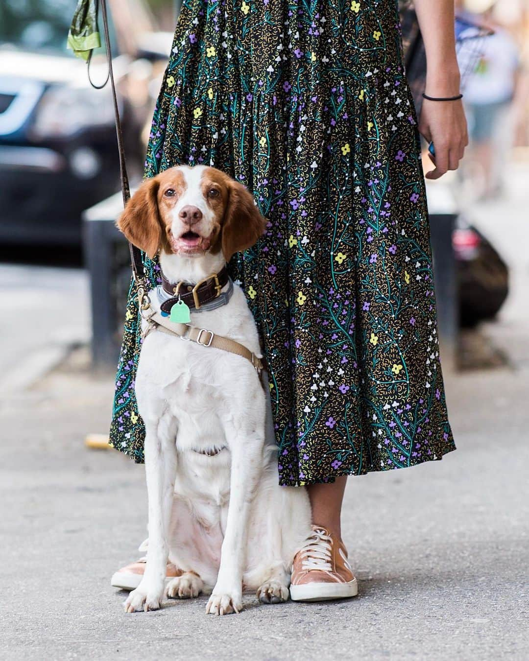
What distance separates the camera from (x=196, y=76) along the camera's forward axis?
5680mm

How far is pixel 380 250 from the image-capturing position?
550 centimetres

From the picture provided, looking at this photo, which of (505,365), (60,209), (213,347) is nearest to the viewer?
(213,347)

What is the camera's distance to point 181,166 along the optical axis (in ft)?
17.7

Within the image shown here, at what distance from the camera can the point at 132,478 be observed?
857cm

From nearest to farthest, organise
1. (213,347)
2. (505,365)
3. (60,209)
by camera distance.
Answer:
(213,347) < (505,365) < (60,209)

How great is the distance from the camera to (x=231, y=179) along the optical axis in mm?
5461

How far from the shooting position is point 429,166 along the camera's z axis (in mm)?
14164

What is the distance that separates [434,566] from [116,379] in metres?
1.12

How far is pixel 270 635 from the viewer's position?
194 inches

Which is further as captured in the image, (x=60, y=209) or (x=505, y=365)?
(x=60, y=209)

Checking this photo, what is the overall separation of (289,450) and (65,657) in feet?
3.49

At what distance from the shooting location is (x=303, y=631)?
5.00m

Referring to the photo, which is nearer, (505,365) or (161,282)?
(161,282)

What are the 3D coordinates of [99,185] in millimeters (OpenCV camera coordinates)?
(-1394, -1224, 17200)

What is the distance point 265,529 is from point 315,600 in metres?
0.30

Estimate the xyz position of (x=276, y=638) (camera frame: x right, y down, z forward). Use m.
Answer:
(0.03, 0.74, 4.89)

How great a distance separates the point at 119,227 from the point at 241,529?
34.0 inches

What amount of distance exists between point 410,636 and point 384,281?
105 centimetres

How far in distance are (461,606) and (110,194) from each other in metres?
12.2

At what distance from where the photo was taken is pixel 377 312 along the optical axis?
5530 mm

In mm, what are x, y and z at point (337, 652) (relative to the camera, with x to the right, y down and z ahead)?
(169, 746, 4704)

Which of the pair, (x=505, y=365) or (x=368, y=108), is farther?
(x=505, y=365)
